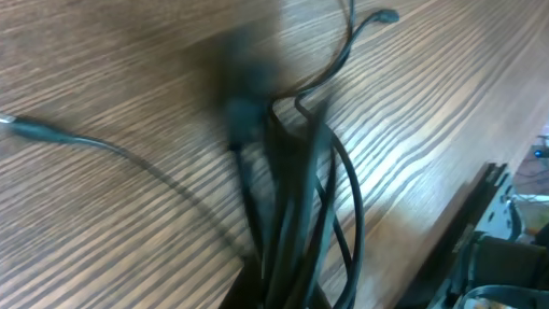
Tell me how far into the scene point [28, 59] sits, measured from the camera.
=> 15.4cm
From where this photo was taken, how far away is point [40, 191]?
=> 15.9cm
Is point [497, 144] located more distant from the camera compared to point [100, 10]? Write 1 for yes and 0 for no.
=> 1
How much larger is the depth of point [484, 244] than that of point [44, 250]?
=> 18.0cm
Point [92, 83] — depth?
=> 17.0cm
